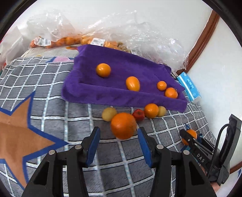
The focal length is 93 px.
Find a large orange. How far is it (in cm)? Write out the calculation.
Pixel: (123, 125)
Edge pixels: (122, 112), (125, 139)
Size in pixels = √((125 - 122)² + (139 - 112)²) = 27 px
Real size ≈ 4.0 cm
Distance from the camera = focal length × real size / size in pixels = 93 × 4.0 / 27 = 13.8 cm
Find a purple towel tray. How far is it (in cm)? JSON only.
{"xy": [121, 98], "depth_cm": 16.6}
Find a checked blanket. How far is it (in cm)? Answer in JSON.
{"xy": [45, 84], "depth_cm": 14.4}
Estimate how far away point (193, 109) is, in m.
0.298
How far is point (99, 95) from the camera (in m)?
0.150
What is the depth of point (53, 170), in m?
0.041
